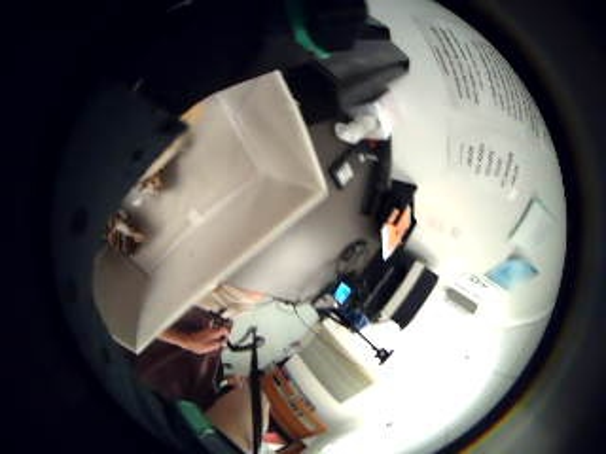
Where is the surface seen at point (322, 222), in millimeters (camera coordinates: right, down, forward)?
(48, 11, 446)

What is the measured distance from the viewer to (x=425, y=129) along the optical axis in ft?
0.99

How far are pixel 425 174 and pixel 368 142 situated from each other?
0.25m

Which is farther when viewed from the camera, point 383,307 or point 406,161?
point 383,307

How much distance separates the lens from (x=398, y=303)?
0.63 m

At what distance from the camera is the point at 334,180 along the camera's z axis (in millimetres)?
420

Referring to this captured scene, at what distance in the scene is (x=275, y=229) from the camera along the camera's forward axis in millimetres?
126

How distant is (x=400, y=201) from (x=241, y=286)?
0.63 meters

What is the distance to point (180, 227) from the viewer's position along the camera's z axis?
21.3cm

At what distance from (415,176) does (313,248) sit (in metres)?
0.48

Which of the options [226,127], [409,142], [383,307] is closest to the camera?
[226,127]

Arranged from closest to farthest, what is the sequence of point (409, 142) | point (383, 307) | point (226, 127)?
point (226, 127), point (409, 142), point (383, 307)

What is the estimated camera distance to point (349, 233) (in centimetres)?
53.1

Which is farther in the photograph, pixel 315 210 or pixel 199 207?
pixel 315 210

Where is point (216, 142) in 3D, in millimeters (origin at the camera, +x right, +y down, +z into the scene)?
(-161, -135, 207)

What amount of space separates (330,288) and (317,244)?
252 mm

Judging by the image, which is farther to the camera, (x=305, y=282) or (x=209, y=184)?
(x=305, y=282)

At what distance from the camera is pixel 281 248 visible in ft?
1.29

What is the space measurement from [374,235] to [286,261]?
433 mm

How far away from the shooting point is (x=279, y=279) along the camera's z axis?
0.42 meters

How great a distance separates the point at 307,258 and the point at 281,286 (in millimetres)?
127

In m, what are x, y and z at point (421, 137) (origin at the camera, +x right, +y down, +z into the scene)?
(0.361, -0.260, 0.333)

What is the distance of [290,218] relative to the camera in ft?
0.44
